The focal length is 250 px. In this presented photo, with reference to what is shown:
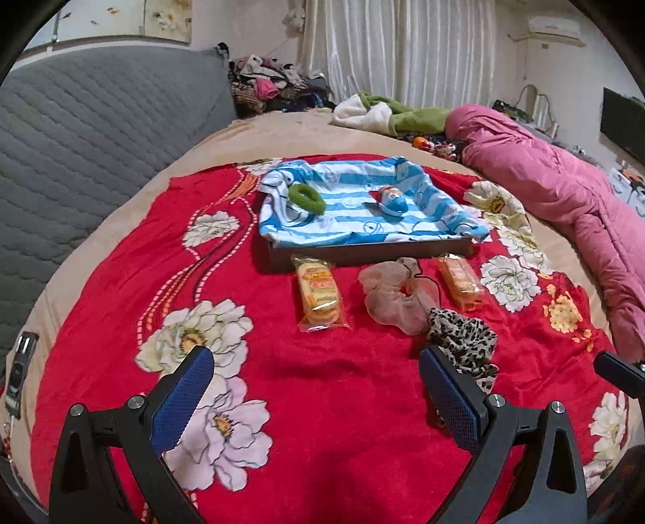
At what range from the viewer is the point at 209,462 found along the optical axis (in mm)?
146

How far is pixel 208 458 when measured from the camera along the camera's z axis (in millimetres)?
149

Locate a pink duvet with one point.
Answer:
[564,190]

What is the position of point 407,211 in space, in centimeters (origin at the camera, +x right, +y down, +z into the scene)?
(15.0, -11.0, 39.5)

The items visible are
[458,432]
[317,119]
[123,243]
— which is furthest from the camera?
[317,119]

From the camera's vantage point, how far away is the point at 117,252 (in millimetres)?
302

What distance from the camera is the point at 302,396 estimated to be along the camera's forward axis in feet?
0.640

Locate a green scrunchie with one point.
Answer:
(306, 197)

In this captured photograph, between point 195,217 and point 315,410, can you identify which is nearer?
point 315,410

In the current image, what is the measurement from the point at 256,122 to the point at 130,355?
1.377 meters

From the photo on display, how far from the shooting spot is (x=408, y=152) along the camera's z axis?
2.485 feet

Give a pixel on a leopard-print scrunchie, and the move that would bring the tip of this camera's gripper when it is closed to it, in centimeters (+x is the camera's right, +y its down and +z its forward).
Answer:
(463, 342), offset (12.5, 2.3, 5.3)

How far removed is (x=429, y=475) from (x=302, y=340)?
0.172m

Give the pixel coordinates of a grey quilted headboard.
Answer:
(93, 133)

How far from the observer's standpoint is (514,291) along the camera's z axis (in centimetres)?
27.9

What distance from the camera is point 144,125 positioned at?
1.928ft

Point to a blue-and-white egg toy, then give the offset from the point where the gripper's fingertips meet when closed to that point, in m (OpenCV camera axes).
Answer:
(390, 200), offset (0.120, -0.160, 0.258)

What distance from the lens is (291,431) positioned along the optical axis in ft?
0.570

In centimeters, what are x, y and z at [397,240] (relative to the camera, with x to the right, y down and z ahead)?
(10.5, -4.8, 32.1)

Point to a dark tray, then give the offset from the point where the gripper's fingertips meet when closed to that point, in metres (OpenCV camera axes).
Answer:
(363, 251), offset (0.058, -0.066, 0.188)

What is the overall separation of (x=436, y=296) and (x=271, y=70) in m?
2.107

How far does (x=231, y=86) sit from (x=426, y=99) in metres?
2.056

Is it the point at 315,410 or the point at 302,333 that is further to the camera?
the point at 302,333
